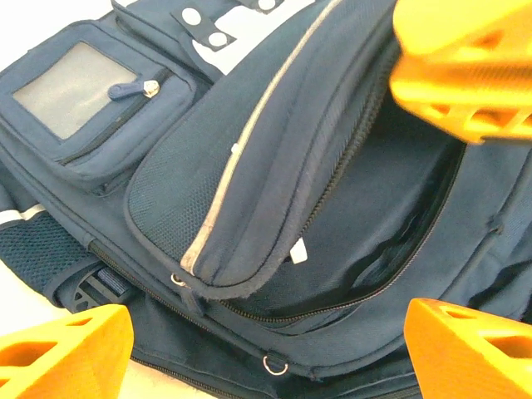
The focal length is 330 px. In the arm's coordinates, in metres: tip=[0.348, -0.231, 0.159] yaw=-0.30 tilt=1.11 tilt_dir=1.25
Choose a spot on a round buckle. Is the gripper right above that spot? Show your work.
Round buckle: pixel (264, 359)
Going straight down, the gripper lands at: (261, 383)
Gap right in the picture ~ 0.001 m
Gap up in the picture ~ 0.009 m
Picture right, in the arm's axes = (cos(yaw), sin(yaw)) = (cos(-0.30), sin(-0.30)) = (0.955, -0.296)
Picture up, in the arm's axes = (-sin(yaw), cos(yaw)) = (0.296, 0.955)
Move = gap right * picture right + gap up * picture up = 0.001 * (0.955, -0.296) + 0.009 * (0.296, 0.955) = (0.004, 0.008) m
Goal = tip + move = (0.348, -0.231) + (0.004, 0.008) = (0.352, -0.223) m
Distance to move = sqrt(0.004**2 + 0.008**2) = 0.009 m
Lined up (within 0.02 m)? 0.009 < 0.02, so yes
